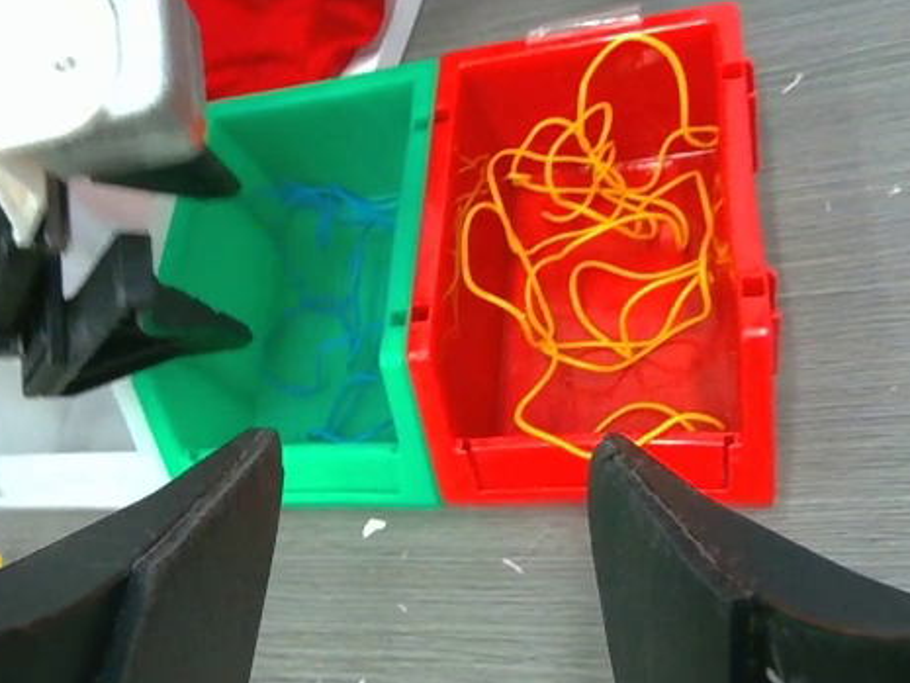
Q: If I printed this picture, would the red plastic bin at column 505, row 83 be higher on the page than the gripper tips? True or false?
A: true
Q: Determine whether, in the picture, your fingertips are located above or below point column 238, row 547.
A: above
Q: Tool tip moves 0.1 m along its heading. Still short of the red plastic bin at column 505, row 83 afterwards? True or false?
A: true
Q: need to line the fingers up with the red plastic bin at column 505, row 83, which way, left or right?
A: right
